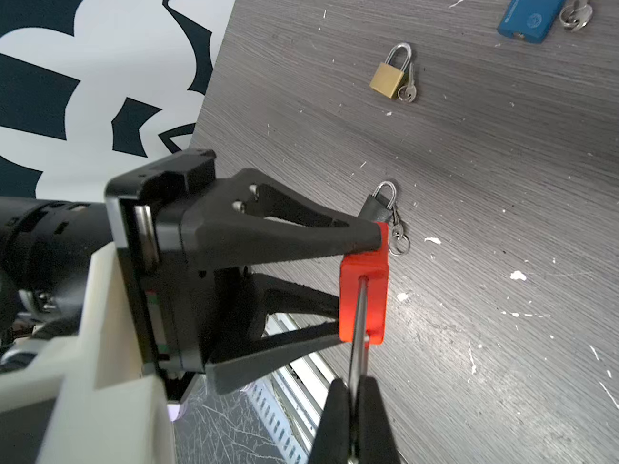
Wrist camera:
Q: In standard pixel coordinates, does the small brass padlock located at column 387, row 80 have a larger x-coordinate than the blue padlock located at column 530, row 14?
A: no
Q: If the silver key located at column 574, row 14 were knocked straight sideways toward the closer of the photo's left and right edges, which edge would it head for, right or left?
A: right
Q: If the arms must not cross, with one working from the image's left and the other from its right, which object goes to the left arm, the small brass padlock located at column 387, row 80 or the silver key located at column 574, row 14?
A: the small brass padlock
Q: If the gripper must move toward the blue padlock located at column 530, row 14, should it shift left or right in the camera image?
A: right
